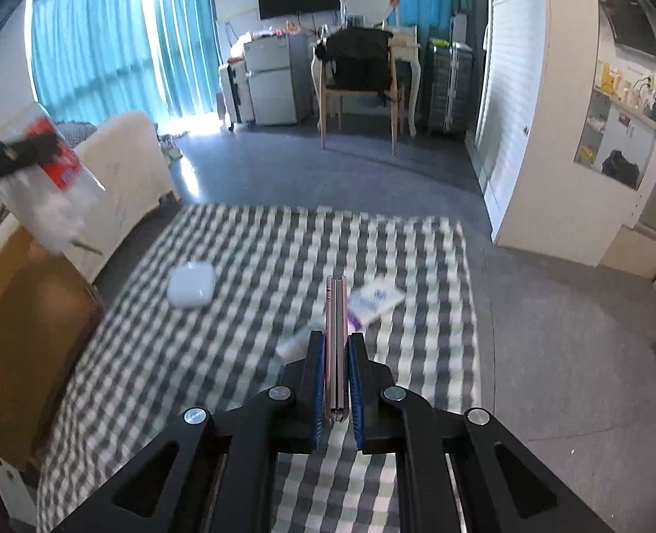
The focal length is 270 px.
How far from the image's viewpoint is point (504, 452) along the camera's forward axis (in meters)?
0.04

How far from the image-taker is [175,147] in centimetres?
206.1

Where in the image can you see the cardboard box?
[29, 326]

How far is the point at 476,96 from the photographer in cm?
144.0

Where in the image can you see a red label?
(60,157)

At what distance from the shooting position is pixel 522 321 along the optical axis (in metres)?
0.73

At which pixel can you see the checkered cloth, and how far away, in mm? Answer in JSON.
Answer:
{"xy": [229, 326], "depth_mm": 220}

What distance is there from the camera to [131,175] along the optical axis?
40.69 inches

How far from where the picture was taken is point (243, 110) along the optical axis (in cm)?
206.5

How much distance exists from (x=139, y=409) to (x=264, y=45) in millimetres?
2345

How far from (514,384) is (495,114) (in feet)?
3.97

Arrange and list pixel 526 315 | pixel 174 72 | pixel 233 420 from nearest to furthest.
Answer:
pixel 233 420
pixel 526 315
pixel 174 72

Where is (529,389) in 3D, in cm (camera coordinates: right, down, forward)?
(58.3, 35.7, 58.0)

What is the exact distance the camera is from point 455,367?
0.17 metres

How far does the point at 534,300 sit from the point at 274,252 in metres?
0.95

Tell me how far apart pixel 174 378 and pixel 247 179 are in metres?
1.47

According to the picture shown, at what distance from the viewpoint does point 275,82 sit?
71.04 inches

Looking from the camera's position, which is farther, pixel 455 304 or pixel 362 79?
pixel 362 79

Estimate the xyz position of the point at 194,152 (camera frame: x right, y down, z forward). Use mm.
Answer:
(-1146, -977, 2013)

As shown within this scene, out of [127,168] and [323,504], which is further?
[127,168]

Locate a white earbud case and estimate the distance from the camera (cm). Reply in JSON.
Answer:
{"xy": [191, 286], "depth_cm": 23.2}

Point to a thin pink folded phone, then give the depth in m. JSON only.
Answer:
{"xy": [335, 326], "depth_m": 0.113}
